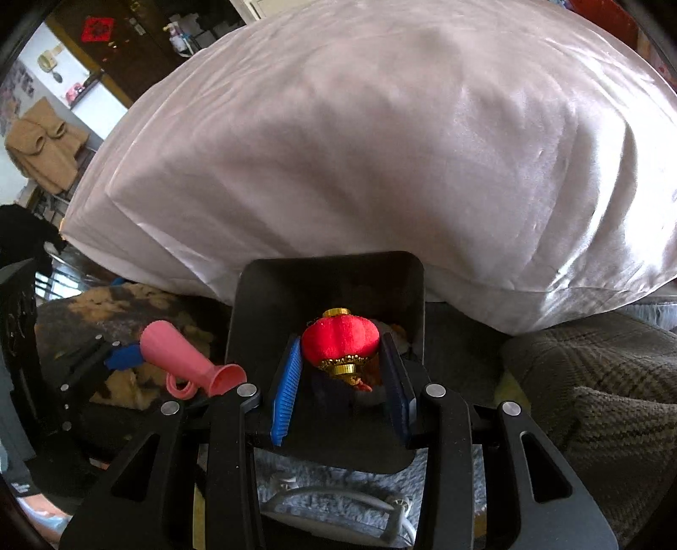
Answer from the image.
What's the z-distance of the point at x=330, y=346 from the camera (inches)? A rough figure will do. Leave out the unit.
4
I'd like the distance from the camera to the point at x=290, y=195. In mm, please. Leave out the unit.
162
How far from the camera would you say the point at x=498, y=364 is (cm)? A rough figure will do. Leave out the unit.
29
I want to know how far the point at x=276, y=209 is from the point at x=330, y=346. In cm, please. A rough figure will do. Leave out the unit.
11
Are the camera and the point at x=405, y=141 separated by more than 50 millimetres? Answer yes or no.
Yes
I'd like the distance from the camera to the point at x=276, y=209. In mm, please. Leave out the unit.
180
